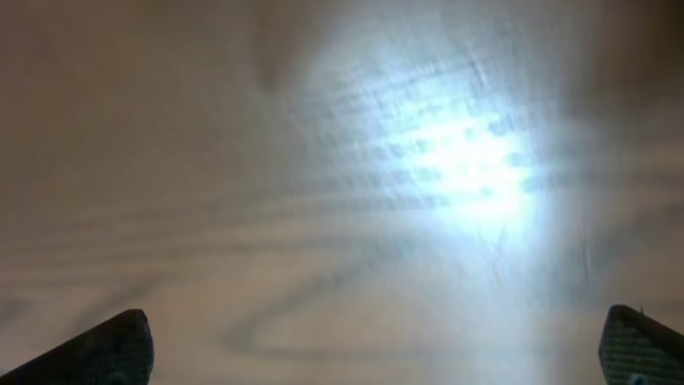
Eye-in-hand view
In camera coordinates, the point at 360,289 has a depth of 16.8 centimeters.
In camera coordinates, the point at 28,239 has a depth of 19.2 centimeters.
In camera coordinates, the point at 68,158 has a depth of 15.7 centimeters.
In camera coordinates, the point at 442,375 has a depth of 19.1 centimeters.
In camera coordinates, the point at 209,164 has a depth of 14.5 centimeters.
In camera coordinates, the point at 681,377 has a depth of 6.8 centimeters.
